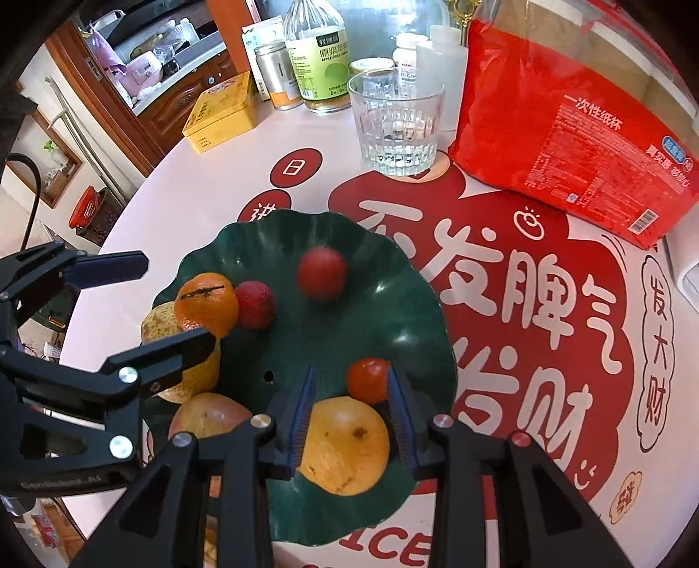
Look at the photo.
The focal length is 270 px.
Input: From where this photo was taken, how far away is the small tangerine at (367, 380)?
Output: Roughly 5.7 inches from the viewpoint.
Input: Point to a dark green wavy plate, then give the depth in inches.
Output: (385, 315), 6.7 inches
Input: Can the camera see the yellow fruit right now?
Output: yes
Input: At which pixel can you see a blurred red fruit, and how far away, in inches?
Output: (321, 272), 6.4 inches
